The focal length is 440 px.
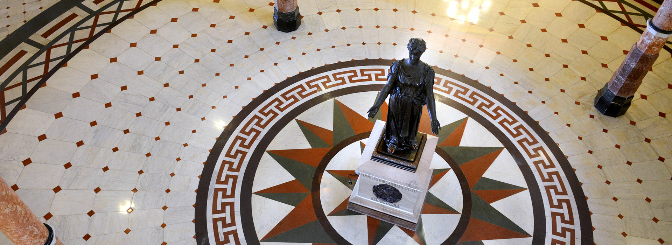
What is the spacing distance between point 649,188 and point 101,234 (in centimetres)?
858

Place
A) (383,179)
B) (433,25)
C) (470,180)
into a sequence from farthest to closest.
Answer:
(433,25), (470,180), (383,179)

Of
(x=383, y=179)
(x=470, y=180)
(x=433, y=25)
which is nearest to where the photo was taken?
(x=383, y=179)

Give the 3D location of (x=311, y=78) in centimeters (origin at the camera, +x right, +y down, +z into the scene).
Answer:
(-50, -88, 890)

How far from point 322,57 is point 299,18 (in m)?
1.23

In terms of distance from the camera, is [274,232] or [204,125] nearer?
[274,232]

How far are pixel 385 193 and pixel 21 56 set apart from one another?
7815 millimetres

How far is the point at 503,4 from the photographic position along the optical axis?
10320 mm

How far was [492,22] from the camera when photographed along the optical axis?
996cm

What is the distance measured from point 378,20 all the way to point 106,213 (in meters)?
6.67

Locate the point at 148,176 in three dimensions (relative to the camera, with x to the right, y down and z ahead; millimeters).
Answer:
(-3099, 898, 7312)

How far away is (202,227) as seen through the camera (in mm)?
6750

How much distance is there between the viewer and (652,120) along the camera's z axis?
8.09m

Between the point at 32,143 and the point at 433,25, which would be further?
the point at 433,25

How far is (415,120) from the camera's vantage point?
5590 mm

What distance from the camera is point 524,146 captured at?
7.80 meters

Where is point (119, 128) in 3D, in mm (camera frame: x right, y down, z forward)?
(-3869, 109, 7906)

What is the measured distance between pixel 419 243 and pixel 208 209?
329 centimetres

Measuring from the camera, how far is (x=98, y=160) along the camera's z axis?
7.45 m

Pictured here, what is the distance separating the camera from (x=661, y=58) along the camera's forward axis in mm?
9055

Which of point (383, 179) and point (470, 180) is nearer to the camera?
point (383, 179)

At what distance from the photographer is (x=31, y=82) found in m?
8.43

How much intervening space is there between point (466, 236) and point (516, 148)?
206cm
